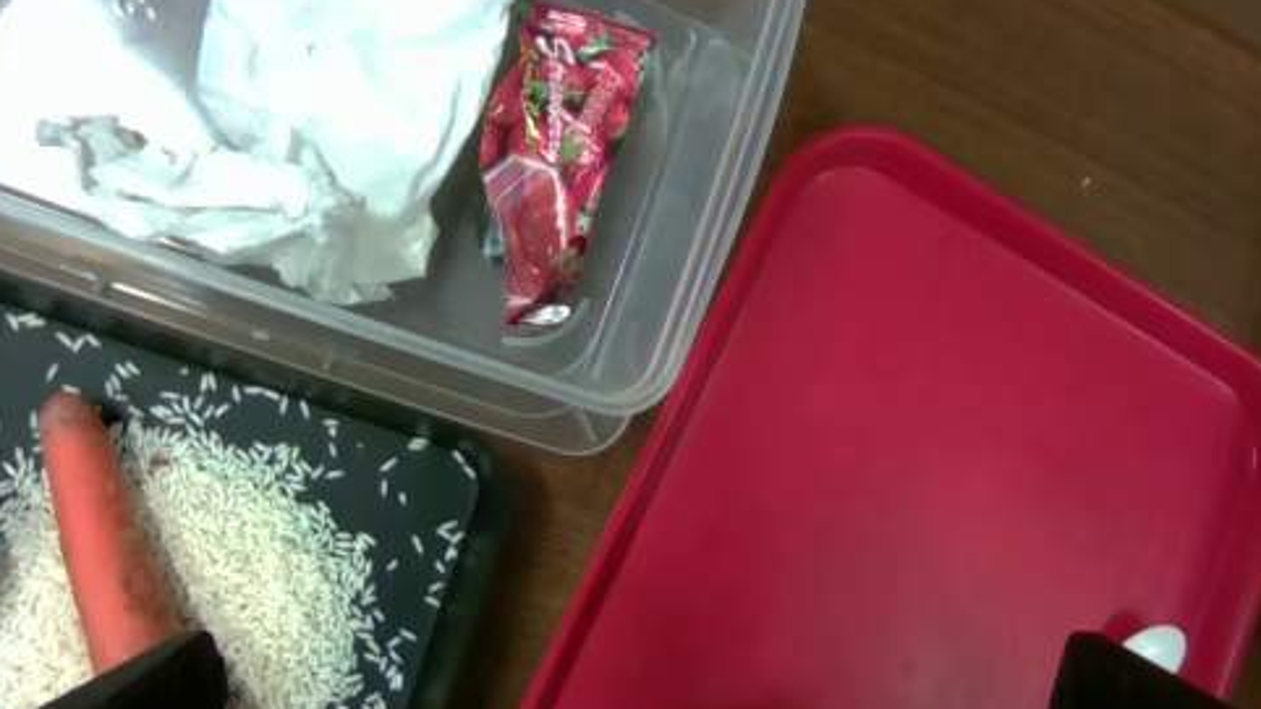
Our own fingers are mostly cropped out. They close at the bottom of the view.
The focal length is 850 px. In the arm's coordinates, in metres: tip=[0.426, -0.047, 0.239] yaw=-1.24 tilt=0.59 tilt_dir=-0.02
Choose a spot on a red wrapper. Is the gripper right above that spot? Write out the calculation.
Red wrapper: at (561, 103)
Where the gripper would land: (503, 516)
Error right in the image ≈ 0.016 m
Error up in the image ≈ 0.158 m
Image right, in the arm's axes = (cos(yaw), sin(yaw)) = (cos(-1.24), sin(-1.24)) = (0.325, -0.946)
Image up, in the arm's axes = (-sin(yaw), cos(yaw)) = (0.946, 0.325)
Move = error right · image right + error up · image up = 0.016 · (0.325, -0.946) + 0.158 · (0.946, 0.325) = (0.155, 0.036) m
Goal = tip + move = (0.426, -0.047) + (0.155, 0.036) = (0.581, -0.011) m
Distance to move = √(0.155² + 0.036²) = 0.159 m
Lined up (within 0.02 m)? 0.159 ≥ 0.02, so no
